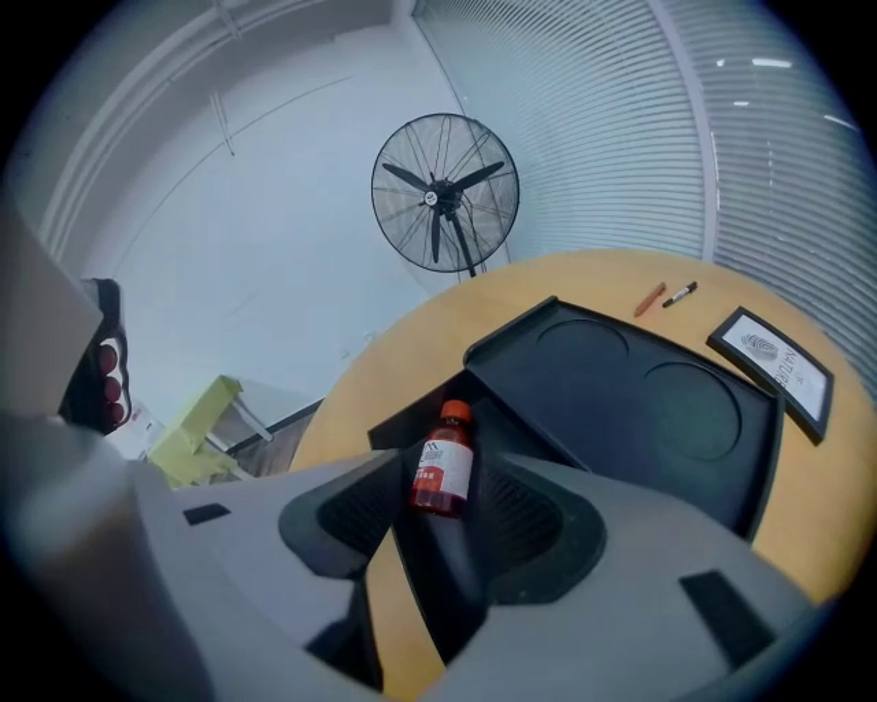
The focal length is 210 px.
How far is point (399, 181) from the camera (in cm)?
86.0
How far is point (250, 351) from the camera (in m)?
1.24
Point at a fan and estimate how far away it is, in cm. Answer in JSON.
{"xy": [443, 176], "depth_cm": 81.1}
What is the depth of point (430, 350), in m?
0.38
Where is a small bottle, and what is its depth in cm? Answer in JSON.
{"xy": [440, 491], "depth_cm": 13.5}
